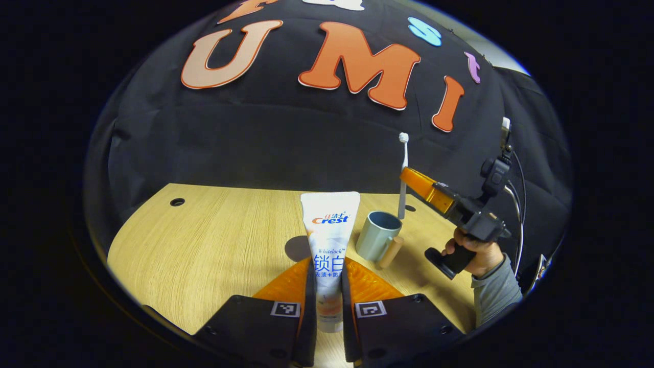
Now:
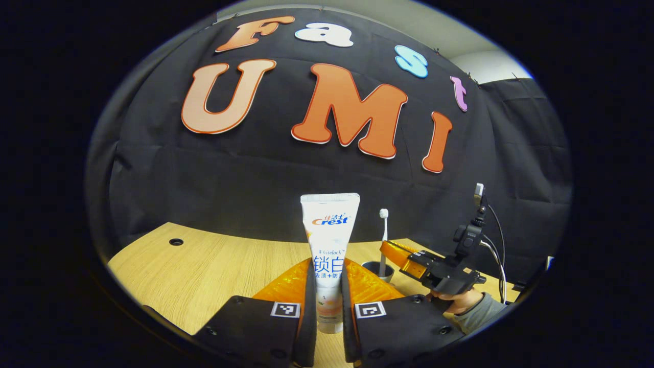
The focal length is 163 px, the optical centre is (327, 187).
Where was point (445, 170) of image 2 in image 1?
[455, 131]
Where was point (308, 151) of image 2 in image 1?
[315, 97]
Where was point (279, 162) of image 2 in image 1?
[285, 108]
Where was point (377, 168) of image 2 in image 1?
[386, 118]
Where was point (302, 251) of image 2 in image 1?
hidden
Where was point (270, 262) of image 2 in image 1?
[274, 213]
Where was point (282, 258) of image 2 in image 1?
[286, 207]
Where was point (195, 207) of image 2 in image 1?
[197, 162]
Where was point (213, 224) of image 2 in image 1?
[215, 178]
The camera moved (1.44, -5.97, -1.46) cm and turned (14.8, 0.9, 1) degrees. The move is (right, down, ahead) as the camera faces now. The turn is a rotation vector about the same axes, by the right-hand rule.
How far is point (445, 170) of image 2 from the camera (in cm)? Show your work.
Match in image 1: (455, 131)
Lens distortion: too large to triangulate
Depth by eye ~ 63.4 cm
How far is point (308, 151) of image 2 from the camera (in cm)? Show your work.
Match in image 1: (315, 97)
Lens distortion: too large to triangulate
Depth by eye ~ 50.1 cm
